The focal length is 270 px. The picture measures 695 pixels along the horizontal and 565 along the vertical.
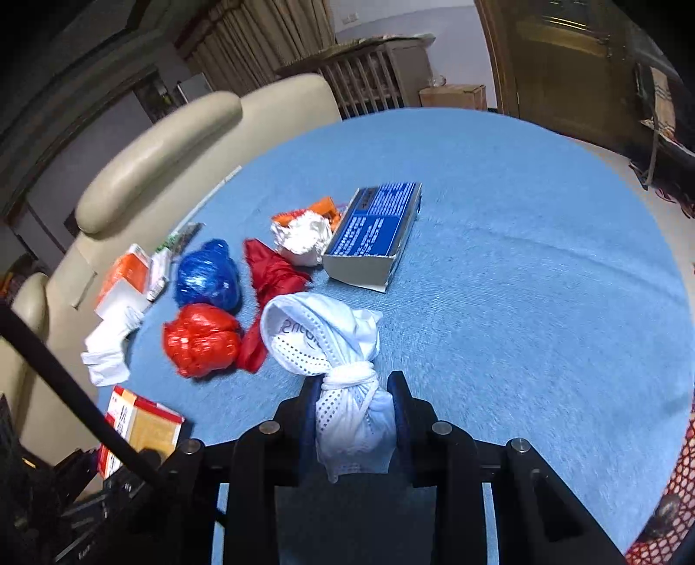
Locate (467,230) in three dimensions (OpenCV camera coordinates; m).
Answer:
(0.101, -0.064, 0.209)

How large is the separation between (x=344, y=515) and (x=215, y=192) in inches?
26.42

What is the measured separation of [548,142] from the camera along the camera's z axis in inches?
10.52

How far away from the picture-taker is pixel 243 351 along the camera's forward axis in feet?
0.62

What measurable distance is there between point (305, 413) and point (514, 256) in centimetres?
18.7

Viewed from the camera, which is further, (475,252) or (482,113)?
(482,113)

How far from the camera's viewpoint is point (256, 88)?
2562 millimetres

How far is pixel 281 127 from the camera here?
2.133 feet

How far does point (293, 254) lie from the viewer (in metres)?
0.20

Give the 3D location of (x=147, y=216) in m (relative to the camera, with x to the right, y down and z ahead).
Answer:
(-0.499, -0.217, 0.485)

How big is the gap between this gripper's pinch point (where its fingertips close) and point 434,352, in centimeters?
5.9

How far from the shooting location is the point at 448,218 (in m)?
0.23

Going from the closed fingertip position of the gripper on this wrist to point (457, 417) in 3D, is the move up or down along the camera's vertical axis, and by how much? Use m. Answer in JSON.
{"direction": "down", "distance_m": 0.026}

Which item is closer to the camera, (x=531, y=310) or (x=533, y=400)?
(x=533, y=400)

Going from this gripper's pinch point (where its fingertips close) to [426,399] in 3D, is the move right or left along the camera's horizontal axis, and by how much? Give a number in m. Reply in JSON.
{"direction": "right", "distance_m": 0.042}

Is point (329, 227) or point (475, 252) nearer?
point (475, 252)

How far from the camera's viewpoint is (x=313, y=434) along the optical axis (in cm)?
8.8

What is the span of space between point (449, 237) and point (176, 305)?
33.7cm

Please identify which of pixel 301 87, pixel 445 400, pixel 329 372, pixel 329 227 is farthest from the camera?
pixel 301 87

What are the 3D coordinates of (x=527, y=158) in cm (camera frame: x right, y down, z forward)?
(23.0, -19.2, 25.3)

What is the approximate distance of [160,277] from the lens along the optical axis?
337 millimetres

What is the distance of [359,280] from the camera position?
19.8cm

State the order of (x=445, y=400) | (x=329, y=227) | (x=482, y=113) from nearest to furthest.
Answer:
1. (x=445, y=400)
2. (x=329, y=227)
3. (x=482, y=113)

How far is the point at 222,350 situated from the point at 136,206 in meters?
0.57

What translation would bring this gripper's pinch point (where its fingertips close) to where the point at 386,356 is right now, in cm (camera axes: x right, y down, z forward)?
(2.2, -0.4, 3.9)

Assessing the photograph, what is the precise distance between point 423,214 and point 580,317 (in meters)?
0.17

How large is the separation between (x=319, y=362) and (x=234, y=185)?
56.0 centimetres
